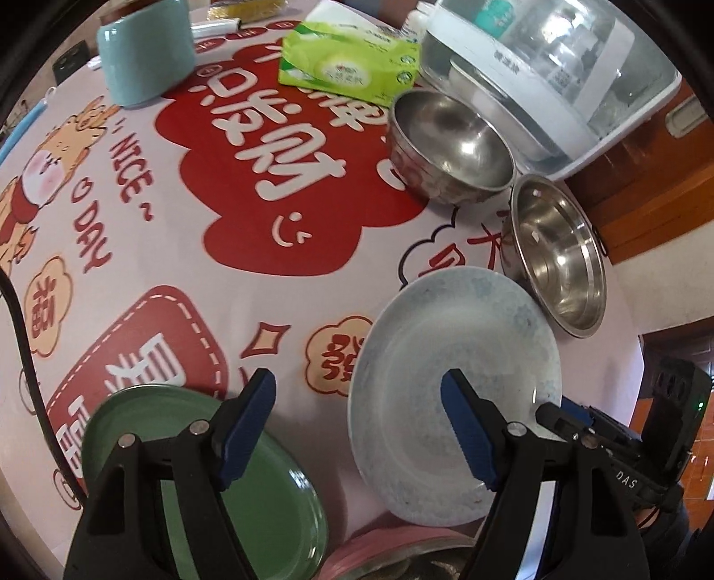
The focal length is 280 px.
Prompt: Give a pixel on a pale blue-patterned plate, and its distance along the optical axis in cm.
Response: x=417, y=379, 16.9 centimeters

Prompt: Tell me how far into the scene the spot at pixel x=417, y=257 sits, measured from the camera.
Response: ~19.9 centimeters

Prompt: If you stretched a string from the spot at pixel x=364, y=101 straight to the spot at pixel x=469, y=433, how long would it be?
Response: ~29.5 centimeters

Prompt: How far from the camera would you say the green plate at x=249, y=487 is?
Response: ~13.2 centimeters

